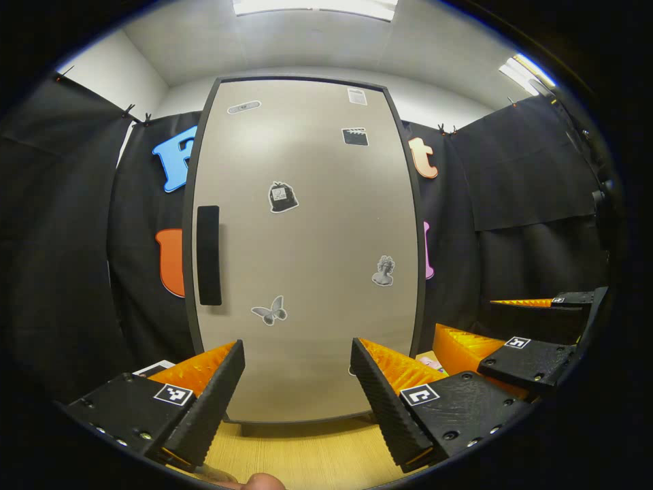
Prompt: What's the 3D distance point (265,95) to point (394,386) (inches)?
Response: roughly 19.3 inches

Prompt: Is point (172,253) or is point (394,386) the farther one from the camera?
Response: point (172,253)

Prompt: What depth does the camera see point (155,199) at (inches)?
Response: roughly 26.5 inches

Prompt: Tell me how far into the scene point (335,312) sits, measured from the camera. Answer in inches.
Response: roughly 12.2 inches

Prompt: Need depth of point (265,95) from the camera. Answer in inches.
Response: roughly 12.3 inches

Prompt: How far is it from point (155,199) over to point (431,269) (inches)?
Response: roughly 48.3 inches

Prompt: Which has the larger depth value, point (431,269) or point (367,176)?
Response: point (431,269)

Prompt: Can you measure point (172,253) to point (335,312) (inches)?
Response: roughly 26.6 inches

